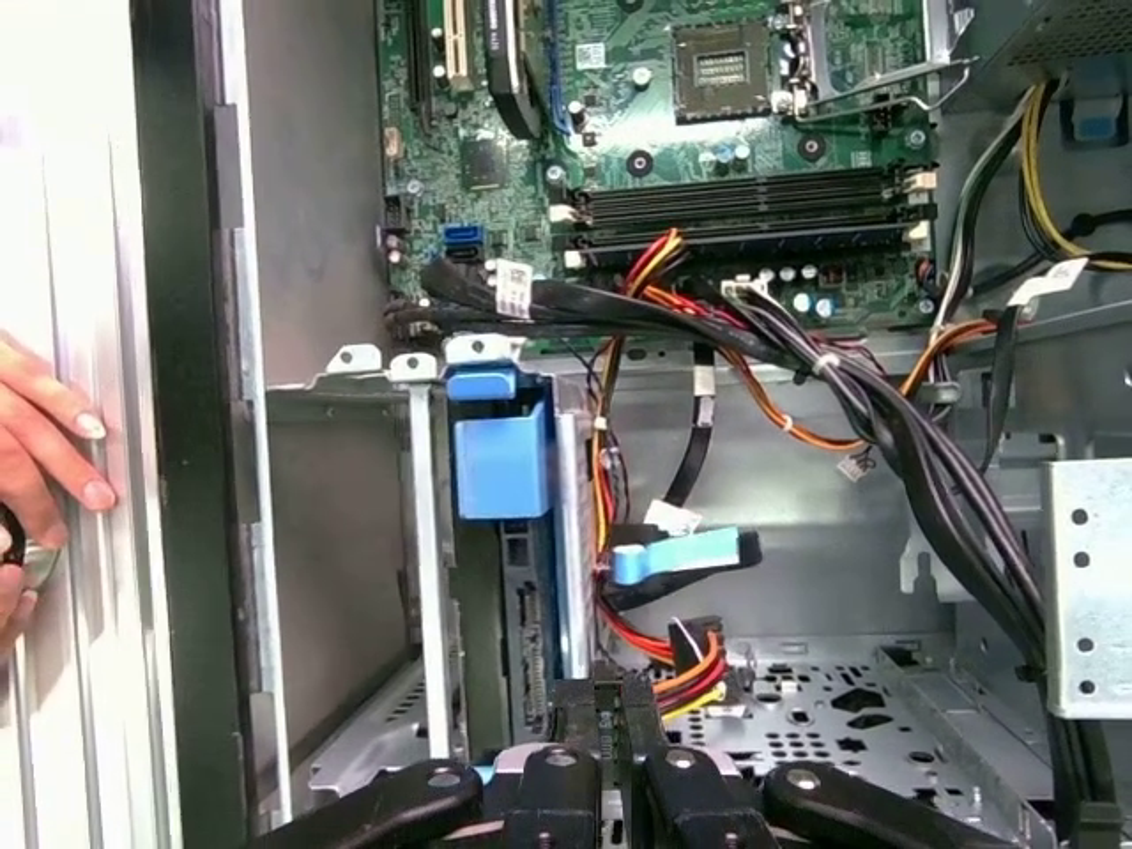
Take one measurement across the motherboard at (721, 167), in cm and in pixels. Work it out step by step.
True span ≈ 24.0 cm
Edges: (386, 167), (931, 167)
Apparent span = 931 - 386 = 545 px
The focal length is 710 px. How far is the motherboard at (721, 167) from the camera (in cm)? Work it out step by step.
Distance = focal length × true span / apparent span = 710 × 24.0 / 545 = 31.3 cm
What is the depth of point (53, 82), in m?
0.370
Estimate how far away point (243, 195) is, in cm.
17.9
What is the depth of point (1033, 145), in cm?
27.4
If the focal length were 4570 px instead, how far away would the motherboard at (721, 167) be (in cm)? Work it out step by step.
Distance = focal length × true span / apparent span = 4570 × 24.0 / 545 = 201.2 cm
